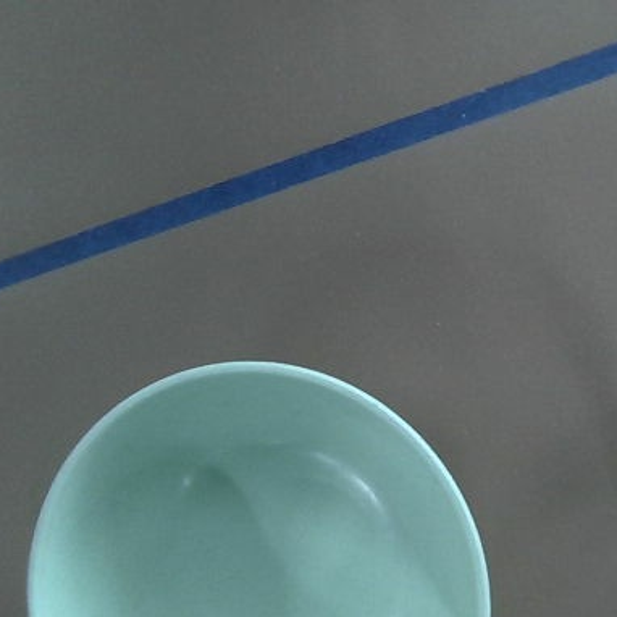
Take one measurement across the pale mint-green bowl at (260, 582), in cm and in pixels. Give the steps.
Real size ~ 13.4 cm
Edge pixels: (29, 568), (485, 568)
Size in pixels = 485 - 29 = 456 px
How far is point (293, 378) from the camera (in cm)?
20.9
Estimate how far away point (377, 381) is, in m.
0.262
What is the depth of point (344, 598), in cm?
25.9
